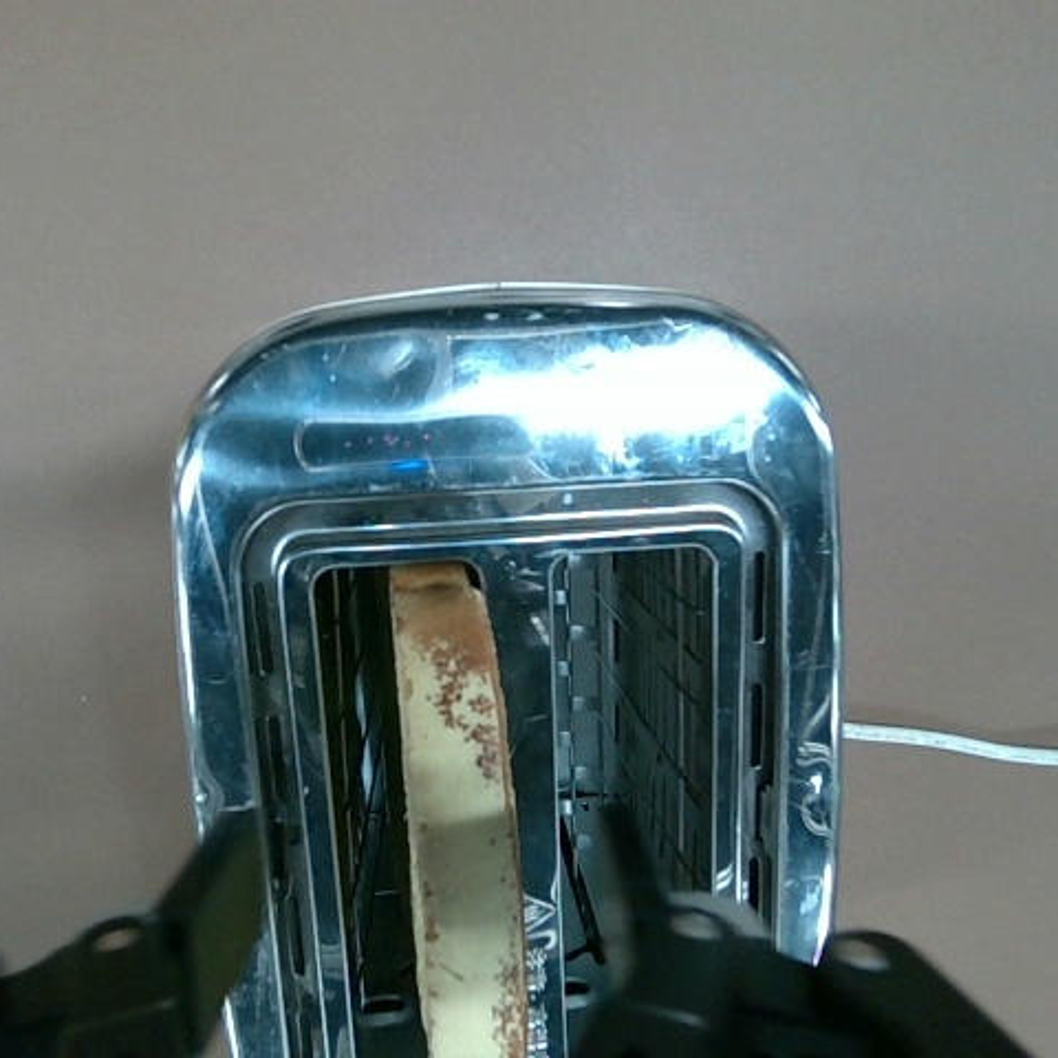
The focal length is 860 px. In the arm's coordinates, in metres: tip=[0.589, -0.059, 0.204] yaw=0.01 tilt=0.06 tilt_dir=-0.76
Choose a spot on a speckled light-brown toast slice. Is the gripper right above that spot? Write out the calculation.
Speckled light-brown toast slice: at (455, 794)
Where the gripper would land: (429, 842)
Offset right in the image ≈ 0.005 m
Offset up in the image ≈ 0.010 m
Image right, in the arm's axes = (cos(yaw), sin(yaw)) = (cos(0.01), sin(0.01)) = (1.000, 0.010)
Image up, in the arm's axes = (-sin(yaw), cos(yaw)) = (-0.010, 1.000)
Move = offset right × image right + offset up × image up = 0.005 × (1.000, 0.010) + 0.010 × (-0.010, 1.000) = (0.005, 0.010) m
New position = tip + move = (0.589, -0.059) + (0.005, 0.010) = (0.594, -0.049) m
Length of the move = √(0.005² + 0.010²) = 0.011 m
Lined up (within 0.02 m)? 0.011 < 0.02, so yes
